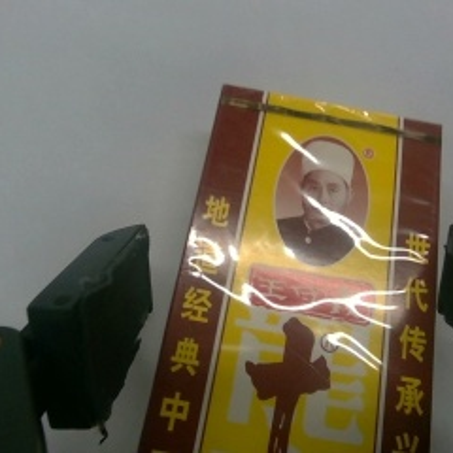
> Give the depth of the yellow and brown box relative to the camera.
Close to 3.6 inches.
